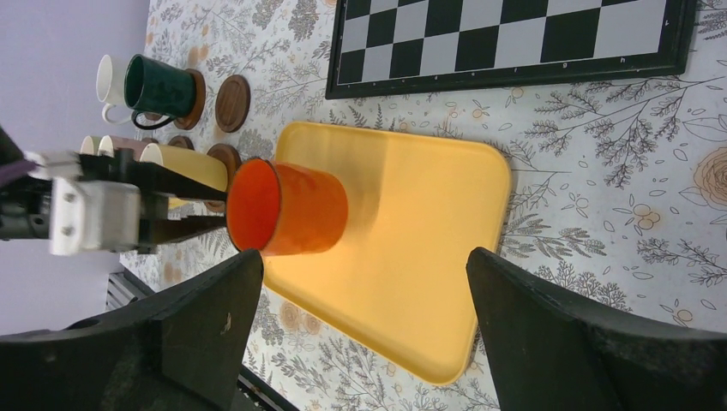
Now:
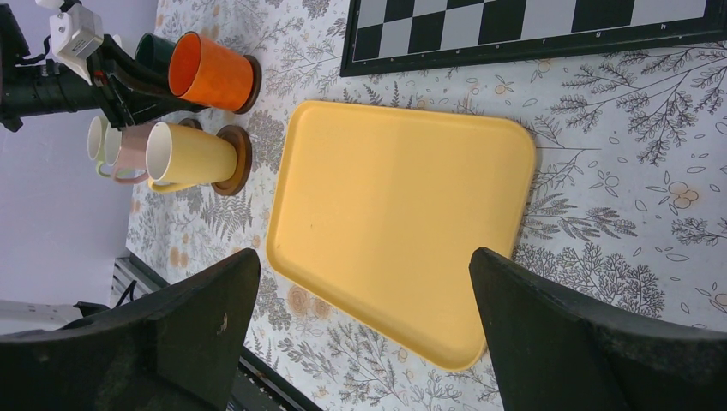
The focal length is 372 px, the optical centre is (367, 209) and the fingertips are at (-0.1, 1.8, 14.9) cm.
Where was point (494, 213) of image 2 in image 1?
[474, 232]
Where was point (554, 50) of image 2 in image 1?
[525, 79]
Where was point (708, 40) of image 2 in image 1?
[664, 74]
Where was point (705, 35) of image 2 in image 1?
[661, 69]
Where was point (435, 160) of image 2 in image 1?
[417, 181]
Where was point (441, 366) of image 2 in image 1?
[428, 381]
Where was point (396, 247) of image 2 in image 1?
[383, 264]
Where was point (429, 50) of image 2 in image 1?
[410, 75]
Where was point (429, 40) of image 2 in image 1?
[409, 66]
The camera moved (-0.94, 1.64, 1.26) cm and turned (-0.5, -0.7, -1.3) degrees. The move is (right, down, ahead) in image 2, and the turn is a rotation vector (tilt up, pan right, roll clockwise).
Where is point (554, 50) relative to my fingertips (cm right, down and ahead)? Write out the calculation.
In image 1: (525, 79)
Lens distortion: small
Corrected for the turn = (525, 79) rotated by (0.5, 0.7, 1.3) degrees = (534, 78)
Parallax in y = 78 − 50 = 28 px
Pixels from centre = 78 − 209 = -131 px
Depth = (focal length × move down − pixels from centre × move ahead) ÷ parallax = (372 × 1.64 − (-131) × 1.26) ÷ 28 = (610.08 − (-165.06)) ÷ 28 = 775.14 ÷ 28 = 27.7 cm
Right of the camera ≈ 14.1 cm
Down from the camera ≈ -12.0 cm
Offset = (right, down, depth) − fingertips = (14.1, -12.0, 27.7) − (-0.1, 1.8, 14.9) = (14.2, -13.8, 12.8) cm
Between the fingers? no
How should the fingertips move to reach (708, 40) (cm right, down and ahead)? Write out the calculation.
In image 1: (664, 74)
Lens distortion: small
Corrected for the turn = (664, 74) rotated by (0.5, 0.7, 1.3) degrees = (676, 76)
Parallax in y = 76 − 40 = 36 px
Pixels from centre = 76 − 209 = -133 px
Depth = (focal length × move down − pixels from centre × move ahead) ÷ parallax = (372 × 1.64 − (-133) × 1.26) ÷ 36 = (610.08 − (-167.58)) ÷ 36 = 777.66 ÷ 36 = 21.6 cm
Right of the camera ≈ 20.1 cm
Down from the camera ≈ -9.9 cm
Offset = (right, down, depth) − fingertips = (20.1, -9.9, 21.6) − (-0.1, 1.8, 14.9) = (20.2, -11.7, 6.7) cm
Between the fingers? no
